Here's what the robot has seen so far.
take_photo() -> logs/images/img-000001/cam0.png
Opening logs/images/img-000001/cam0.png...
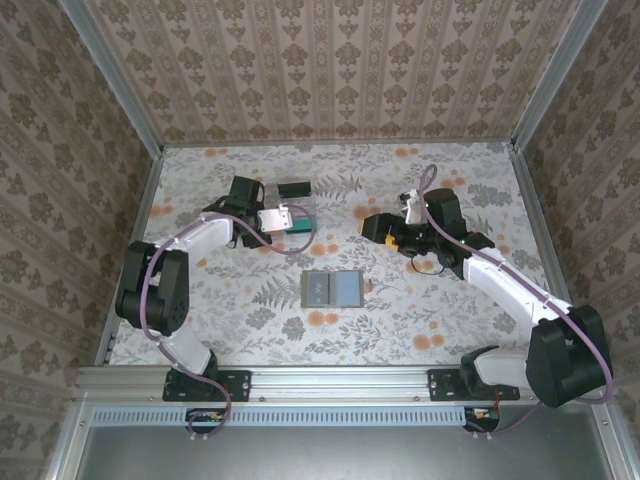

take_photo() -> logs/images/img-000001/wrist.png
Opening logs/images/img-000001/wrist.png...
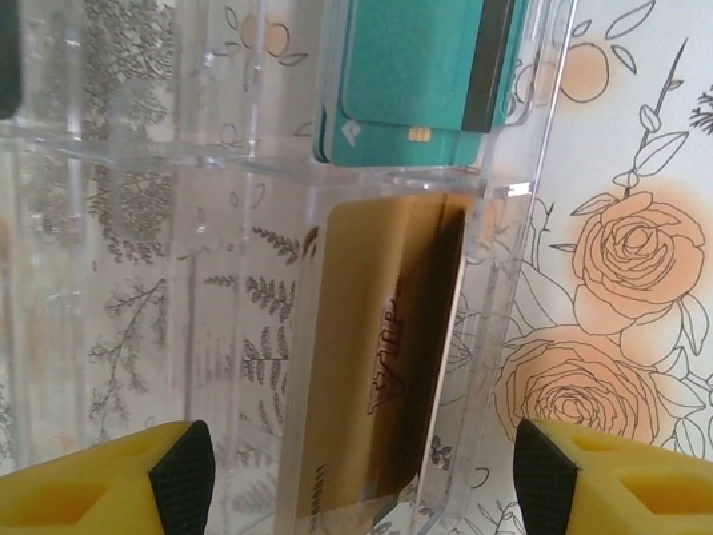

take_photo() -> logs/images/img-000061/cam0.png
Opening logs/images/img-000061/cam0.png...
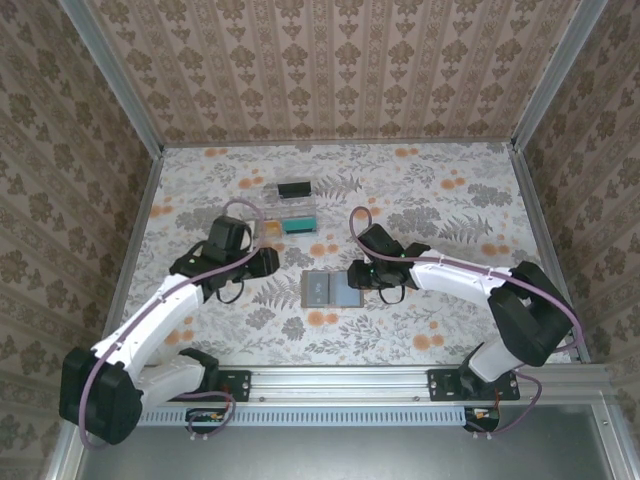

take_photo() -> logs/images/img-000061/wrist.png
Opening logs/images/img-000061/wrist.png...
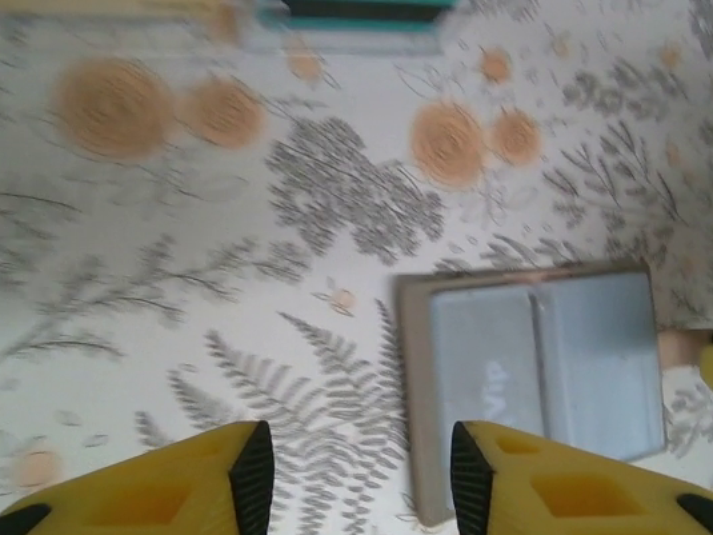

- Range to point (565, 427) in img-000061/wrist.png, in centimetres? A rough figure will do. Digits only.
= 25
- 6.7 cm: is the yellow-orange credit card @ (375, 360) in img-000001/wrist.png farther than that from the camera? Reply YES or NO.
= YES
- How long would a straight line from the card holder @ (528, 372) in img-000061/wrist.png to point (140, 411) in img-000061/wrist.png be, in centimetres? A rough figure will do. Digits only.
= 17
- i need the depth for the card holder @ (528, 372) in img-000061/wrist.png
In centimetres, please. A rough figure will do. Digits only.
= 25
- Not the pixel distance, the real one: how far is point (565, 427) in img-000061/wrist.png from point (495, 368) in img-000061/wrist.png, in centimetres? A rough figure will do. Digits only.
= 5
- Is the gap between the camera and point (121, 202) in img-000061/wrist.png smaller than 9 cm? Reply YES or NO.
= NO
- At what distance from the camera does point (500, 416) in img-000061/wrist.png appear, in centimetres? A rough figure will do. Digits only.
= 24
